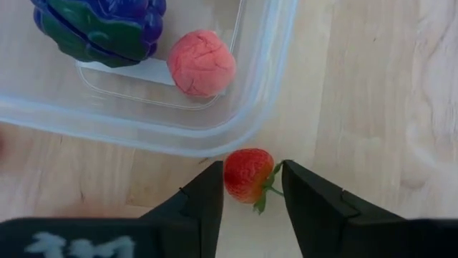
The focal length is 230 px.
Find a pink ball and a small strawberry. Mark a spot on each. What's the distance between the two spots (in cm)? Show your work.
Pink ball: at (200, 63), depth ≈ 9.9 cm
Small strawberry: at (247, 175), depth ≈ 11.0 cm
Gap across the image ≈ 5.4 cm
Depth gap = 11.0 - 9.9 = 1.1 cm
Distance = √(gap across the image² + depth gap²) = √(5.4² + 1.1²) = 5.5 cm
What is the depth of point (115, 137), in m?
0.12
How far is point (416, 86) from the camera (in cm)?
12.6
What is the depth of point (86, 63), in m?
0.13
